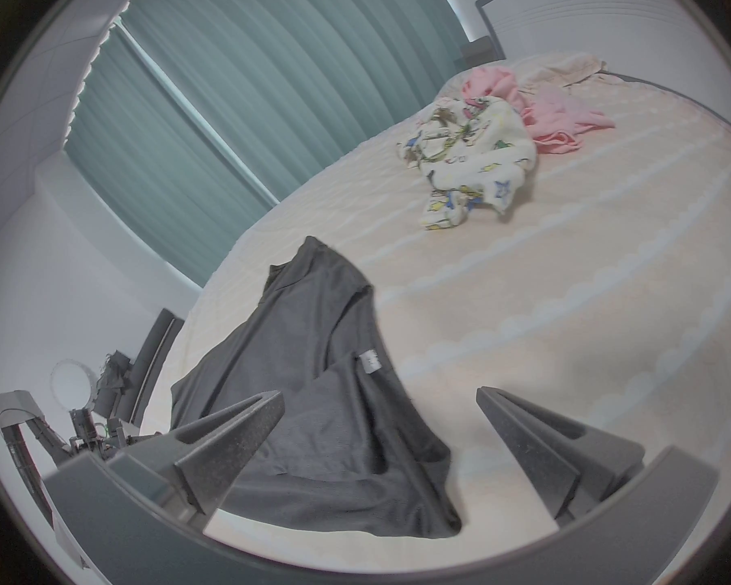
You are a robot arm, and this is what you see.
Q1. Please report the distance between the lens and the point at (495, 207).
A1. 6.5 inches

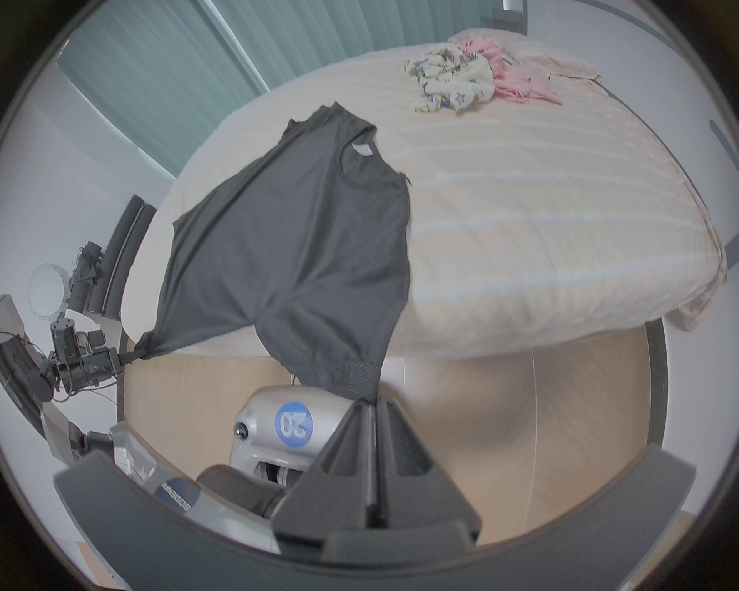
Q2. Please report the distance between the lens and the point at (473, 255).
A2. 7.8 inches

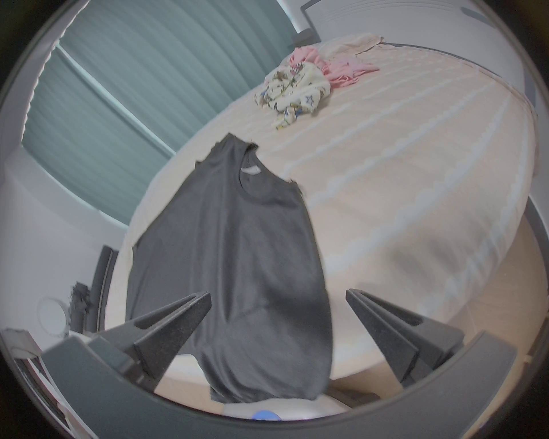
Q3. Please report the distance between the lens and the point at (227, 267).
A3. 6.9 inches

